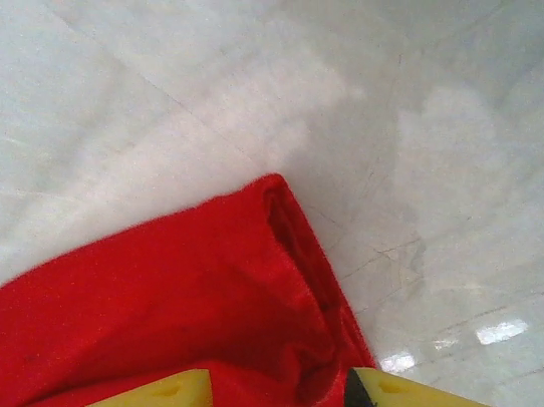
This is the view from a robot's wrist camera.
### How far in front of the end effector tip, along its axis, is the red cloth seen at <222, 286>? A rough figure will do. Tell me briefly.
The axial distance from the jaws to the red cloth seen at <222, 286> is 5 centimetres.

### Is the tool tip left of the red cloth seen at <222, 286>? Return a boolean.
false

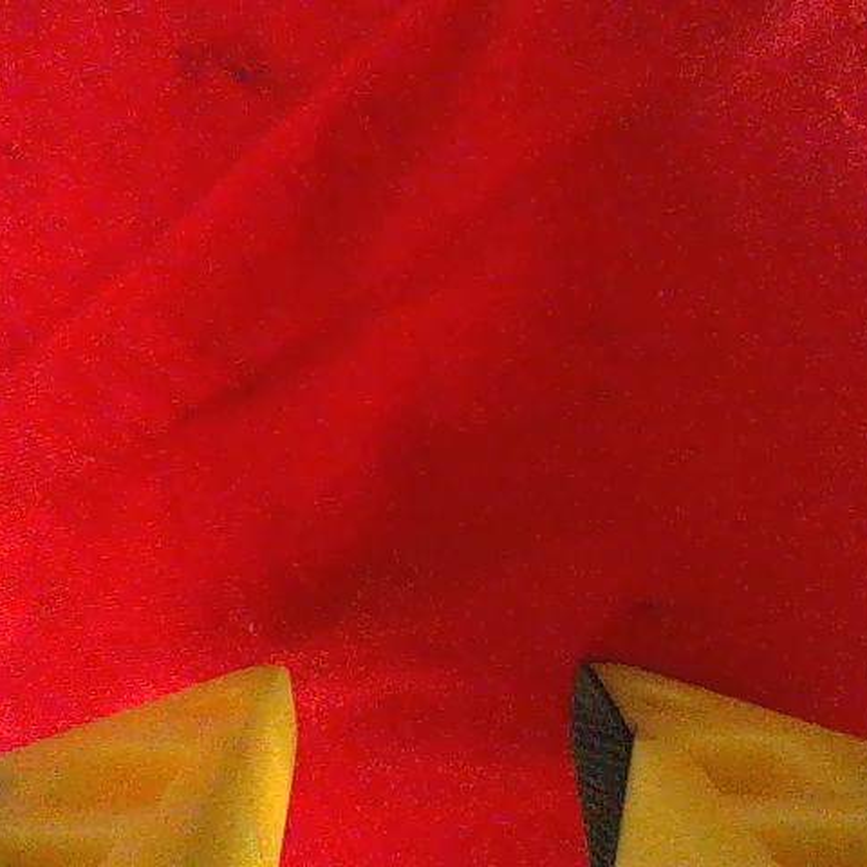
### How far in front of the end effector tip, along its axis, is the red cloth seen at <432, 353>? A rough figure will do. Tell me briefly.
The axial distance from the jaws to the red cloth seen at <432, 353> is 1 centimetre.

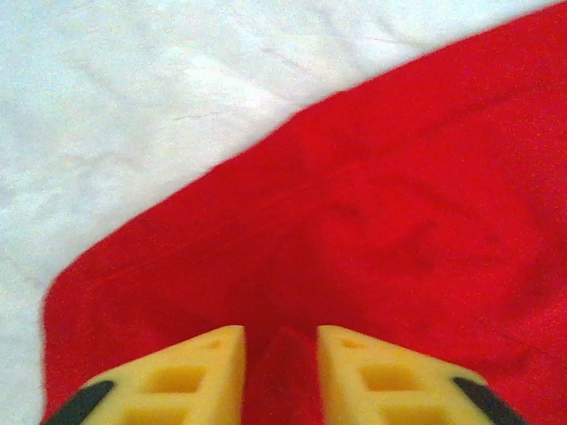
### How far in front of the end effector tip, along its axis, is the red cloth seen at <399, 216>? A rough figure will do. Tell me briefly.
The axial distance from the jaws to the red cloth seen at <399, 216> is 6 centimetres.

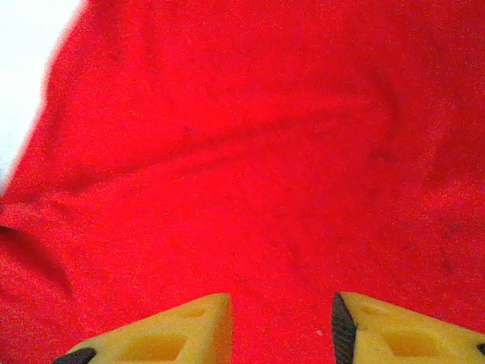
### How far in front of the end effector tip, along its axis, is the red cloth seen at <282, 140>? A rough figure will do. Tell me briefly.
The axial distance from the jaws to the red cloth seen at <282, 140> is 9 centimetres.

